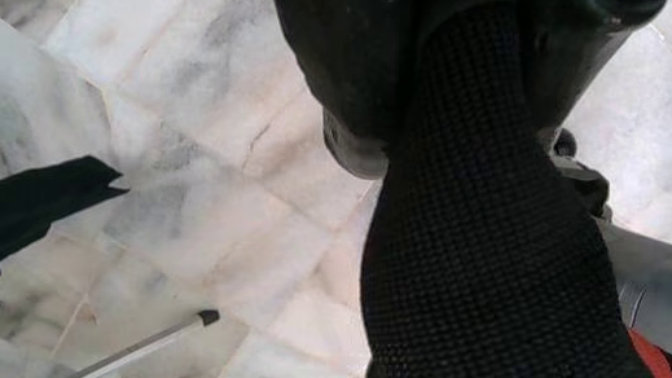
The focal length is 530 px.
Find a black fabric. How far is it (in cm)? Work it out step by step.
Location: (500, 341)
Edges: (364, 313), (594, 226)
Size in pixels = √((594 − 364)² + (313 − 226)²) = 246 px
True size ≈ 2.8 cm
Depth = focal length × true size / size in pixels = 530 × 2.8 / 246 = 6.0 cm
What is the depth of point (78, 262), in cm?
79.0
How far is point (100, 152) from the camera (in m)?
0.739
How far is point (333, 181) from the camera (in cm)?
77.9
